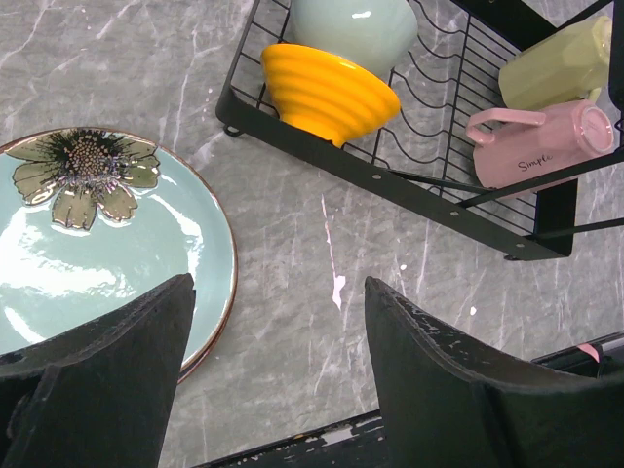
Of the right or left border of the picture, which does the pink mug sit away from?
left
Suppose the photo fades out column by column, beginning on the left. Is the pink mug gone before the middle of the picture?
no
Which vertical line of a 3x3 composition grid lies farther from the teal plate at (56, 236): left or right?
right
